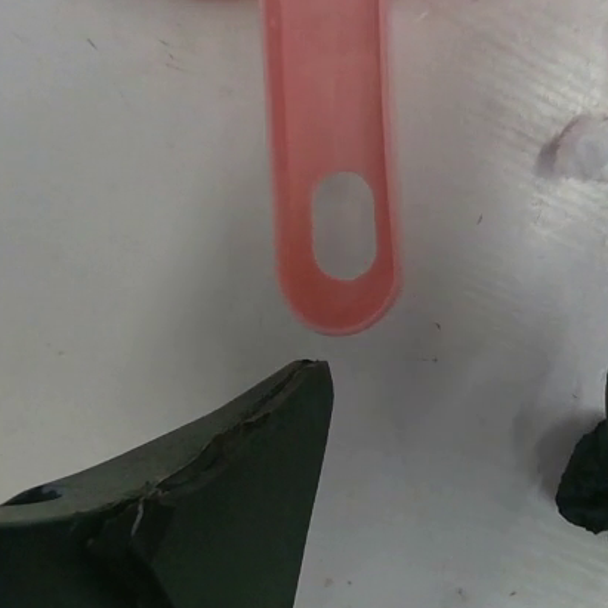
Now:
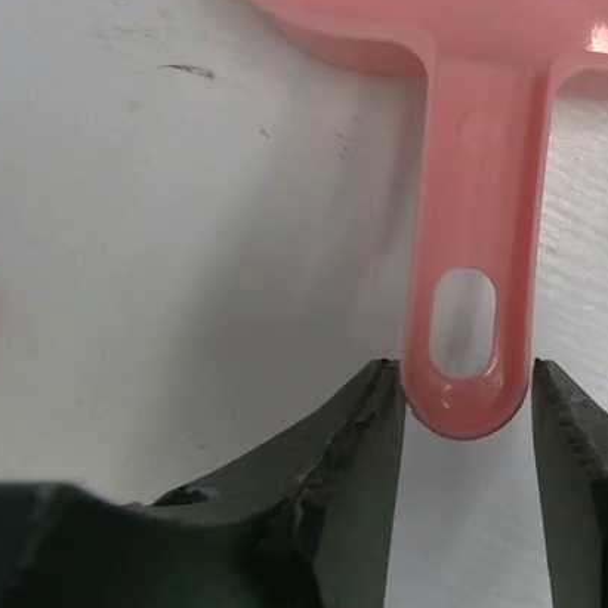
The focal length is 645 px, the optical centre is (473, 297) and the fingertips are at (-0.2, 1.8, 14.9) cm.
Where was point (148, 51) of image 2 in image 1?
out of view
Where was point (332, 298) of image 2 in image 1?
[191, 213]
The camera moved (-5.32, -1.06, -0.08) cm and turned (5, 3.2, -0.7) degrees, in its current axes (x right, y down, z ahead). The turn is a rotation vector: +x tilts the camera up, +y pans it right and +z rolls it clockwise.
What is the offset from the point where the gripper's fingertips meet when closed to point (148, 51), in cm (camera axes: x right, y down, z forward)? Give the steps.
Match in image 1: out of view, so can't triangulate
Depth ~ 16.0 cm
Right of the camera ~ -8.2 cm
Down from the camera ~ -6.2 cm
Offset = (right, down, depth) - fingertips = (-8.2, -6.2, 16.0) - (-0.2, 1.8, 14.9) = (-8.0, -8.0, 1.1) cm
Between the fingers? no
